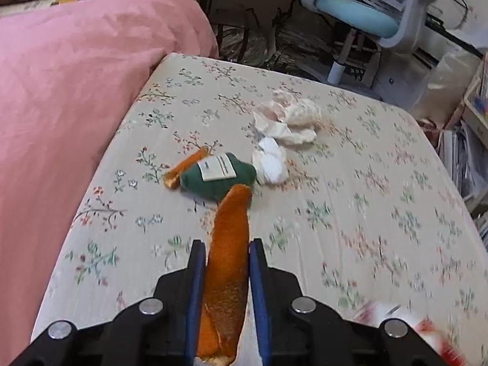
Were both items moved onto the same ray from the camera without changing their distances, which would be the occluded one, the orange peel strip or the dark green wrapper?

the dark green wrapper

Would the orange peel strip lead if the orange peel strip and the white tissue wad got reeled in toward the camera together?

yes

